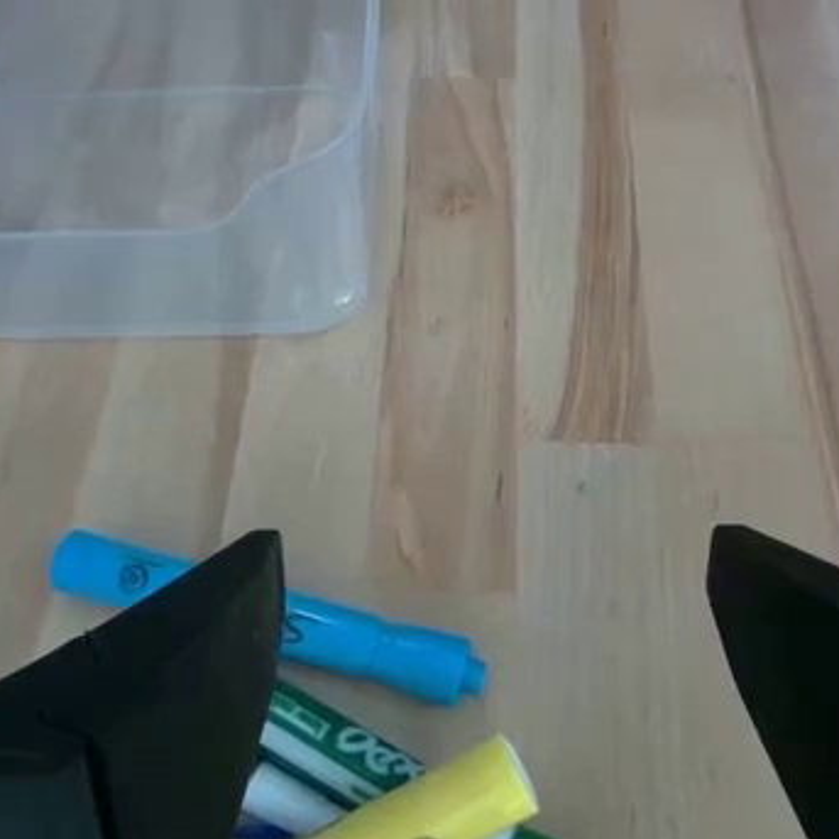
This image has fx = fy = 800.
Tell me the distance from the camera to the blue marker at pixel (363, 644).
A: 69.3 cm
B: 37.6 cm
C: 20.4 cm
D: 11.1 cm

C

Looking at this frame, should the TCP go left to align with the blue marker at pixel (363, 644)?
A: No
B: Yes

B

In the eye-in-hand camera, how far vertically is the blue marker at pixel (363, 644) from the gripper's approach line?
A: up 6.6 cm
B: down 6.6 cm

B

